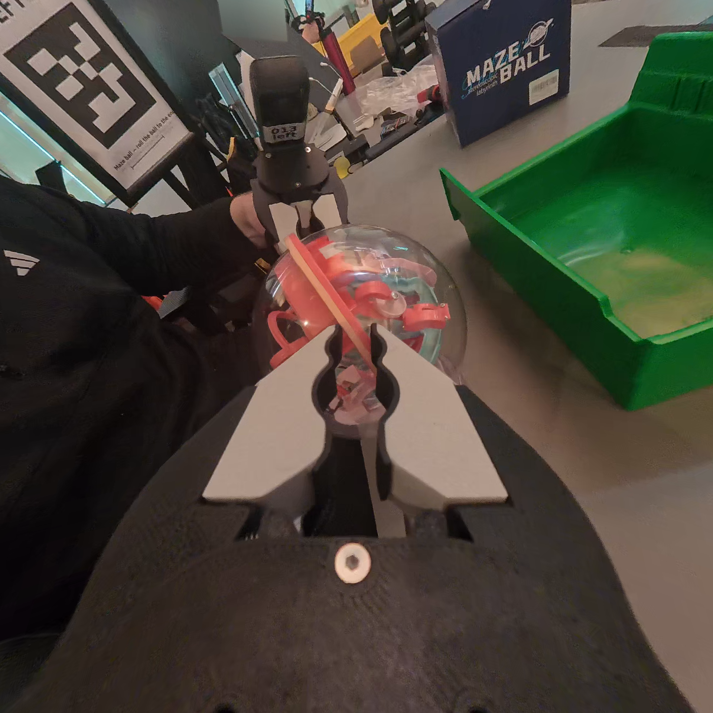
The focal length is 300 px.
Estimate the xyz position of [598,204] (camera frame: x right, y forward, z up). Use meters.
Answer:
(0.260, 0.321, 0.163)

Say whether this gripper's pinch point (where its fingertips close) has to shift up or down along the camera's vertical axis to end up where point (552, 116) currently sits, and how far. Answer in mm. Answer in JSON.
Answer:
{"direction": "up", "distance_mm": 355}

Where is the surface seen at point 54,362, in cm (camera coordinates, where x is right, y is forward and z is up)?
(-27.4, 27.1, -0.6)

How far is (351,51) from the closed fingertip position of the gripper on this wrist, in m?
1.829

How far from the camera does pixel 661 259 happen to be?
0.255 metres

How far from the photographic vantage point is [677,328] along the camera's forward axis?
0.726 ft

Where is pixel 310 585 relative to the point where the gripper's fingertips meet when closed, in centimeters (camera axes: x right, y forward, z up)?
(-0.8, -10.6, -5.1)

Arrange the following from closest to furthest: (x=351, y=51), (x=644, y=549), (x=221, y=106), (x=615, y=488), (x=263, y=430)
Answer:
(x=263, y=430) < (x=644, y=549) < (x=615, y=488) < (x=351, y=51) < (x=221, y=106)

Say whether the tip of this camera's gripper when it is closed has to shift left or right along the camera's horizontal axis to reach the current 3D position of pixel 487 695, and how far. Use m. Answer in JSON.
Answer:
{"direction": "right", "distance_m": 0.016}

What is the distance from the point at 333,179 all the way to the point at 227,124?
6.810 ft

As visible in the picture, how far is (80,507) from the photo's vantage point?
0.251 metres

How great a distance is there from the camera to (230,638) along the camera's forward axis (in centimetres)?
4.1

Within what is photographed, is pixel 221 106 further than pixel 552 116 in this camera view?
Yes

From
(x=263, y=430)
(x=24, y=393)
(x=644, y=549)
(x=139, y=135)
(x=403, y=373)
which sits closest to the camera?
(x=263, y=430)

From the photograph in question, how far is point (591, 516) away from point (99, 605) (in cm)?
24.1

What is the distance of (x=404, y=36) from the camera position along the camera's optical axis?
3.207 feet

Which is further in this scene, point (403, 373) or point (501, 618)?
point (403, 373)

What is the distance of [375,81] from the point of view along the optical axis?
0.885 m

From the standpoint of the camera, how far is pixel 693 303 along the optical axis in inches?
8.87

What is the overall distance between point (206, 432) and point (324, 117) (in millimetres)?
1280

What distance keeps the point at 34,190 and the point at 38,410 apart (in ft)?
0.927

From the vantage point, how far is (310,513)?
0.267 m

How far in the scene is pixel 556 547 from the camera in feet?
0.182

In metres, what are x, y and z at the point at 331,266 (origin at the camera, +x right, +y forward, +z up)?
(-0.014, 0.171, 0.052)

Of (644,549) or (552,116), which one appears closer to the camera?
(644,549)

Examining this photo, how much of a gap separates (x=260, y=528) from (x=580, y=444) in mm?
233

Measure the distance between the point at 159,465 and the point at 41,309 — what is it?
7.19 inches
